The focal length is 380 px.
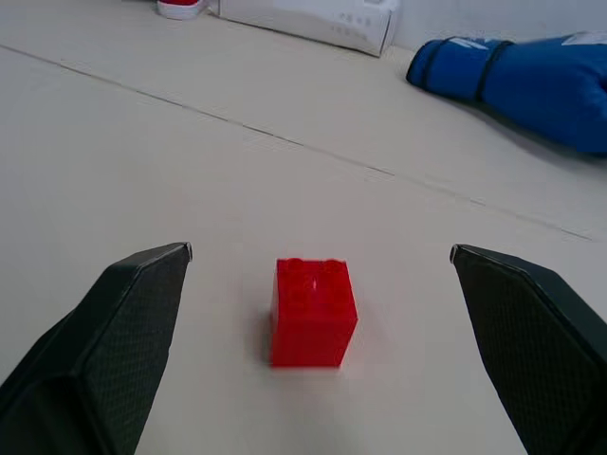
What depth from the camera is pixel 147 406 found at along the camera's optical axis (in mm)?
73

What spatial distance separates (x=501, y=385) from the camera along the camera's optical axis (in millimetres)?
76

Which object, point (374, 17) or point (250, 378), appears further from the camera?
point (374, 17)

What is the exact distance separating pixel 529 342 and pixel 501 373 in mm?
12

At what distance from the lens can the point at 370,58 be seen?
55.1 centimetres

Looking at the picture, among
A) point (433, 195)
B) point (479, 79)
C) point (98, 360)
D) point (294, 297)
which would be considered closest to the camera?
point (98, 360)

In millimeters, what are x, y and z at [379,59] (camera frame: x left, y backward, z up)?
(-120, -552, 248)

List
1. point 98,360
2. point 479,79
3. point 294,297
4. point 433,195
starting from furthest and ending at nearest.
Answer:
point 479,79, point 433,195, point 294,297, point 98,360

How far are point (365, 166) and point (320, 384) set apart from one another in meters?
0.193

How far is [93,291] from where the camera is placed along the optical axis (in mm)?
66

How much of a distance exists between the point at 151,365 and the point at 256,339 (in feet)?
0.318

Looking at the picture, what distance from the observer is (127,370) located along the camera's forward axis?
0.065 metres

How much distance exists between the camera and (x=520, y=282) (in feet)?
0.233

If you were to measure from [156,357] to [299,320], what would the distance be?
0.233 ft

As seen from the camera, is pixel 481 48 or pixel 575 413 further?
pixel 481 48

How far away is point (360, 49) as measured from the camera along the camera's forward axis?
21.63 inches

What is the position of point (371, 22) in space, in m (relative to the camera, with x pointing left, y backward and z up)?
(-0.103, -0.527, 0.289)

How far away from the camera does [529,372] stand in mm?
68

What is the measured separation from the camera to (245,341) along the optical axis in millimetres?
166

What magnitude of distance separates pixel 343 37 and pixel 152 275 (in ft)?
1.824

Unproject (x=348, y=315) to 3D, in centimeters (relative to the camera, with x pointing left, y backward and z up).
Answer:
(-1.9, -14.4, -3.4)

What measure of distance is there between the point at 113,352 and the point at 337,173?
0.244 m

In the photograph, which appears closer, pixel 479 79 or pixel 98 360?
pixel 98 360
